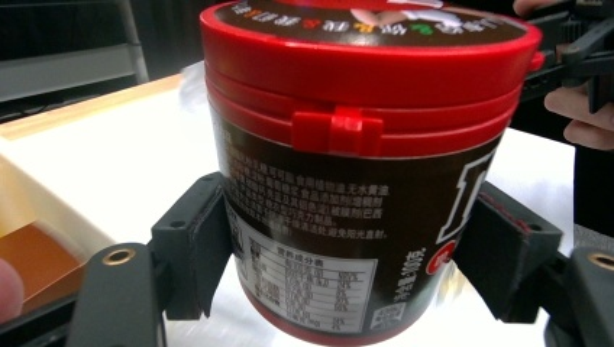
What's the difference between how far the point at (x=81, y=20) is and how far the red lid at (x=355, y=145) is from the camera?
140.6cm
What's the extra depth of the point at (x=87, y=67) beyond the point at (x=427, y=184)?
138.4cm
What's the distance to the point at (x=400, y=60) from the camera position?
4.2cm
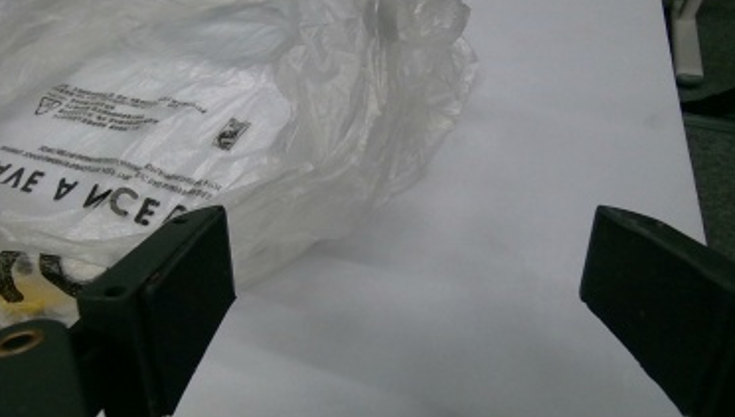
What's the distance to the point at (x=321, y=184) from the camera position?
19.0cm
